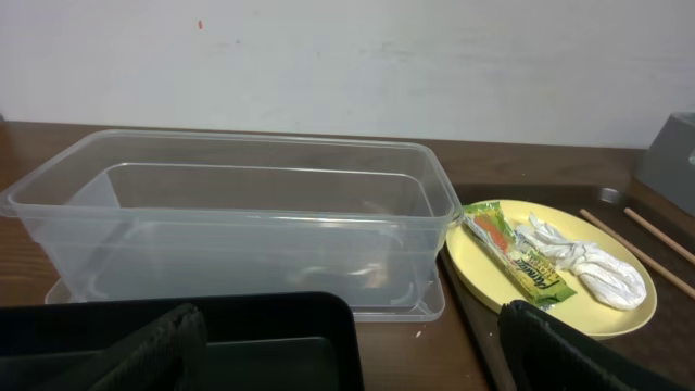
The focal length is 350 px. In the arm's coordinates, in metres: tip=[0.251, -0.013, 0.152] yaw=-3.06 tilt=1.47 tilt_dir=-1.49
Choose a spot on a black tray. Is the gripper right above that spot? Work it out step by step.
Black tray: pixel (293, 337)
Going straight down, the gripper lands: below the picture
Gap right in the picture ≈ -0.029 m
Gap up in the picture ≈ 0.108 m
Picture right, in the arm's axes = (cos(yaw), sin(yaw)) = (cos(-3.06), sin(-3.06)) = (-0.997, -0.082)
Picture up, in the arm's axes = (-sin(yaw), cos(yaw)) = (0.082, -0.997)
Move = gap right × picture right + gap up × picture up = -0.029 × (-0.997, -0.082) + 0.108 × (0.082, -0.997) = (0.038, -0.105) m
Target = tip + move = (0.251, -0.013) + (0.038, -0.105) = (0.289, -0.118) m
Length of the move = √(0.038² + (-0.105)²) = 0.112 m
Lined up (within 0.02 m)? 0.112 ≥ 0.02, so no
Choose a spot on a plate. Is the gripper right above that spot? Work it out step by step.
Plate: pixel (485, 270)
Going straight down, the gripper lands: below the picture
Gap right in the picture ≈ 0.144 m
Gap up in the picture ≈ 0.188 m
Picture right, in the arm's axes = (cos(yaw), sin(yaw)) = (cos(-3.06), sin(-3.06)) = (-0.997, -0.082)
Picture up, in the arm's axes = (-sin(yaw), cos(yaw)) = (0.082, -0.997)
Move = gap right × picture right + gap up × picture up = 0.144 × (-0.997, -0.082) + 0.188 × (0.082, -0.997) = (-0.128, -0.199) m
Target = tip + move = (0.251, -0.013) + (-0.128, -0.199) = (0.123, -0.212) m
Length of the move = √((-0.128)² + (-0.199)²) = 0.237 m
Lined up (within 0.02 m)? 0.237 ≥ 0.02, so no
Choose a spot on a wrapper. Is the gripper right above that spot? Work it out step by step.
Wrapper: pixel (516, 255)
Going straight down, the gripper lands: below the picture
Gap right in the picture ≈ 0.181 m
Gap up in the picture ≈ 0.208 m
Picture right, in the arm's axes = (cos(yaw), sin(yaw)) = (cos(-3.06), sin(-3.06)) = (-0.997, -0.082)
Picture up, in the arm's axes = (-sin(yaw), cos(yaw)) = (0.082, -0.997)
Move = gap right × picture right + gap up × picture up = 0.181 × (-0.997, -0.082) + 0.208 × (0.082, -0.997) = (-0.163, -0.222) m
Target = tip + move = (0.251, -0.013) + (-0.163, -0.222) = (0.088, -0.235) m
Length of the move = √((-0.163)² + (-0.222)²) = 0.275 m
Lined up (within 0.02 m)? 0.275 ≥ 0.02, so no
